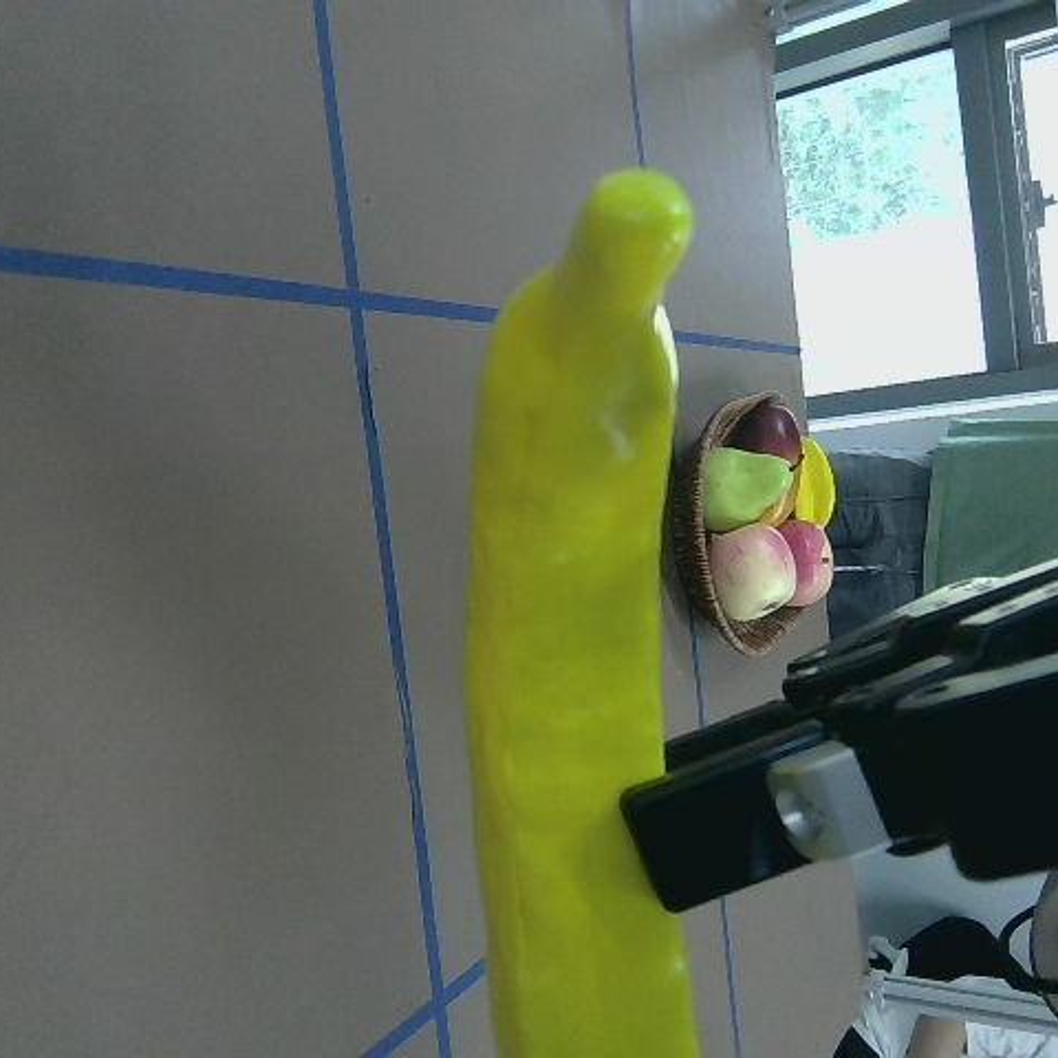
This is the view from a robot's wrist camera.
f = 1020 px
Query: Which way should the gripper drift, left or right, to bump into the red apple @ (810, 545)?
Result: Right.
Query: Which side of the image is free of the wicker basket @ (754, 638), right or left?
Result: Left.
